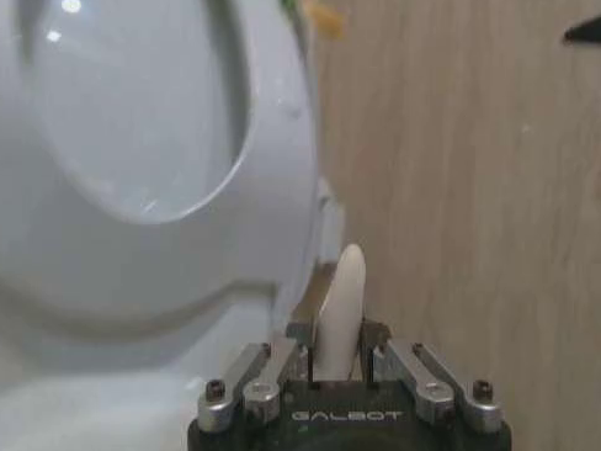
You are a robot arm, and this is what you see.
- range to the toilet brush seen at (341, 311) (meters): 0.191
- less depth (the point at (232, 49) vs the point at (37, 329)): point at (37, 329)
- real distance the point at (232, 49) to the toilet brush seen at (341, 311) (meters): 0.338
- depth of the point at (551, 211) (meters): 0.531
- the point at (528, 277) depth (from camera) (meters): 0.543
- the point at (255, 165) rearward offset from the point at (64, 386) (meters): 0.067
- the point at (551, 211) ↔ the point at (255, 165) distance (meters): 0.414
